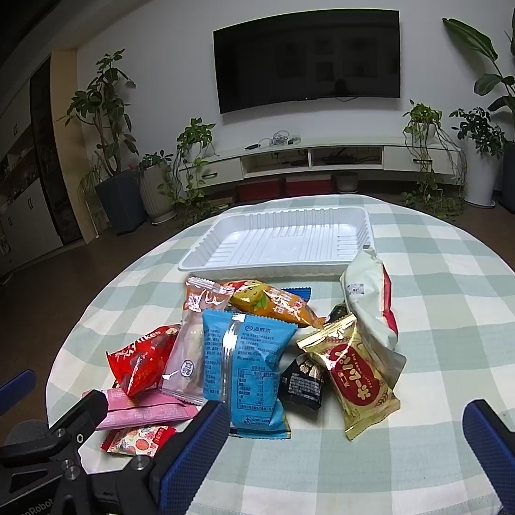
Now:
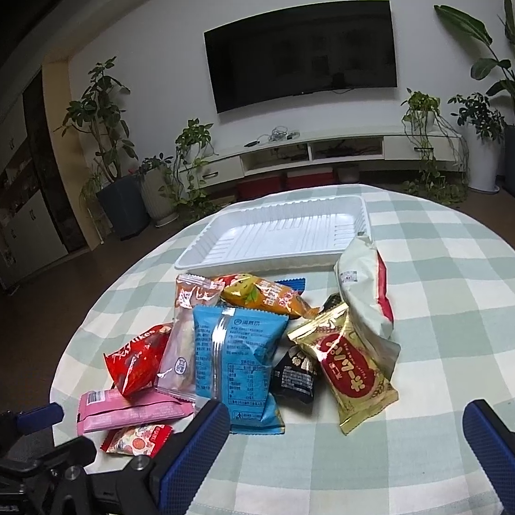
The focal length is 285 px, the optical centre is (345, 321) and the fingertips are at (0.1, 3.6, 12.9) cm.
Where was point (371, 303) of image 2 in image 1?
[377, 316]
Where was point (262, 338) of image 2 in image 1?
[273, 346]
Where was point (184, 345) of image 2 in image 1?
[191, 348]
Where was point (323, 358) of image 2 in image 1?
[332, 367]
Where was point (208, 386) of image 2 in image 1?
[217, 390]
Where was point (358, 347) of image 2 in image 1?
[365, 358]
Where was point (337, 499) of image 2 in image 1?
[343, 502]
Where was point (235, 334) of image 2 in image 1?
[246, 340]
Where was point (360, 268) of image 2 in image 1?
[367, 281]
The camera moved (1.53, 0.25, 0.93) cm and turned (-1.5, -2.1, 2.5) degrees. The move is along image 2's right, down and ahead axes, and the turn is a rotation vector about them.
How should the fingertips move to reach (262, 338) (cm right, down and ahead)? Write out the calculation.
In image 1: (273, 346)
Lens distortion: small
Corrected for the turn = (273, 346) rotated by (1.5, 2.1, -2.5) degrees = (285, 341)
Parallax in x = 285 − 262 = 23 px
Pixels from centre = 285 − 345 = -60 px
Depth = (focal length × move right − pixels from centre × move ahead) / parallax = (285 × 1.53 − (-60) × 0.93) / 23 = (436.05 − (-55.8)) / 23 = 491.85 / 23 = 21.4 cm
Right of the camera ≈ -6.4 cm
Down from the camera ≈ 1.4 cm
Offset = (right, down, depth) − fingertips = (-6.4, 1.4, 21.4) − (0.1, 3.6, 12.9) = (-6.5, -2.2, 8.5) cm
Would the fingertips close on that exact spot? no
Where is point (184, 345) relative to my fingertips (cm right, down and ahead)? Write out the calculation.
In image 1: (191, 348)
Lens distortion: too large to triangulate
Depth by eye ≈ 22.3 cm
Right of the camera ≈ -14.2 cm
Down from the camera ≈ 2.2 cm
Offset = (right, down, depth) − fingertips = (-14.2, 2.2, 22.3) − (0.1, 3.6, 12.9) = (-14.3, -1.4, 9.4) cm
Would the fingertips close on that exact spot? no
